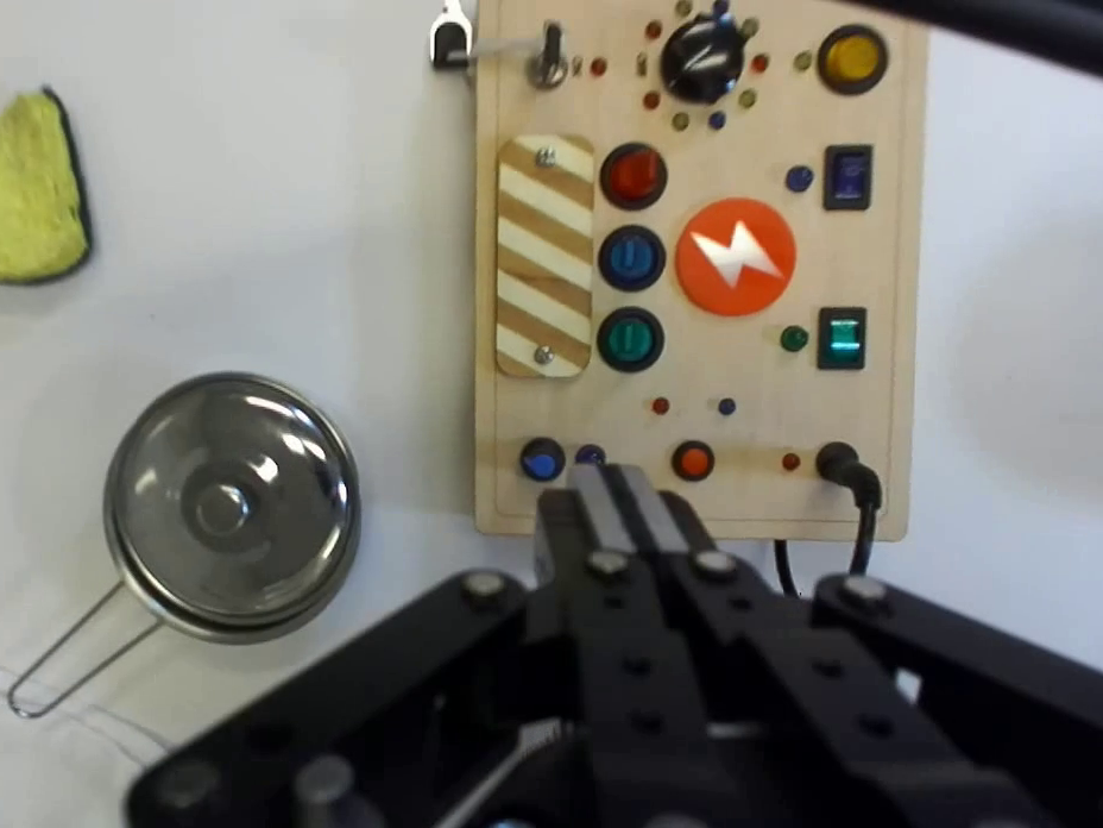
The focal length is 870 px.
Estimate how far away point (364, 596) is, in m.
0.351
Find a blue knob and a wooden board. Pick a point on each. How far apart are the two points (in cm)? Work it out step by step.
Blue knob: pixel (543, 460), depth ~ 29.6 cm
Wooden board: pixel (685, 339), depth ~ 30.4 cm
Gap across the image ~ 6.5 cm
Depth gap = 30.4 - 29.6 = 0.8 cm
Distance = sqrt(gap across the image**2 + depth gap**2) = sqrt(6.5**2 + 0.8**2) = 6.5 cm
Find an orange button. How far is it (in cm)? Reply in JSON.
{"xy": [693, 460], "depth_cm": 30.5}
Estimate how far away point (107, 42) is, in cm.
34.9
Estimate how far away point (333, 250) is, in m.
0.344
